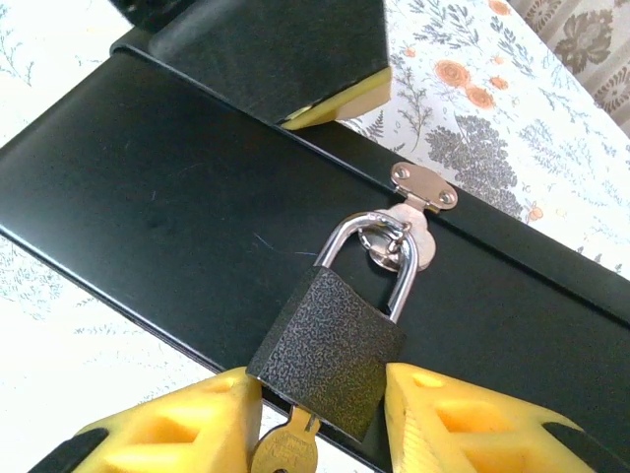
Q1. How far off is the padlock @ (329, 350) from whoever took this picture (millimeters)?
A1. Roughly 86 millimeters

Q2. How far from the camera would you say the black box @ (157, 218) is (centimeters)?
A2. Roughly 10.6 centimeters

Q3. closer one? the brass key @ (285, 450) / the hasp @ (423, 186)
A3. The brass key

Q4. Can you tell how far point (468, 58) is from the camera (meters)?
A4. Roughly 0.438 meters

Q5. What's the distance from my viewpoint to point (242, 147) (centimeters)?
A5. Roughly 11.9 centimeters

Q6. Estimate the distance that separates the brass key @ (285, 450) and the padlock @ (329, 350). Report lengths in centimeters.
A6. Roughly 2.2 centimeters

